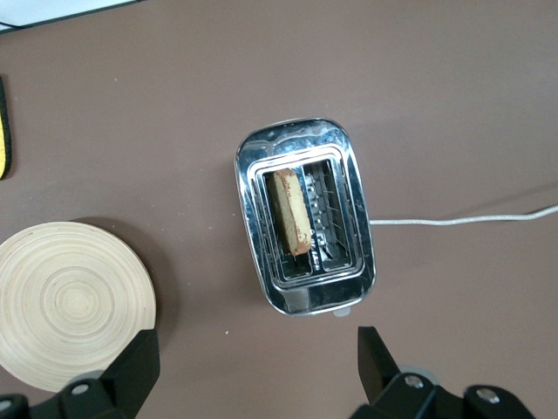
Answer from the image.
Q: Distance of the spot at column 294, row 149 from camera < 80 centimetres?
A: Yes
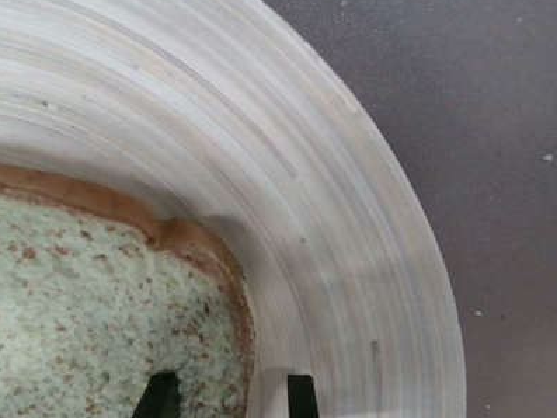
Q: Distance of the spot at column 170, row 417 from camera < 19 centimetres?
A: Yes
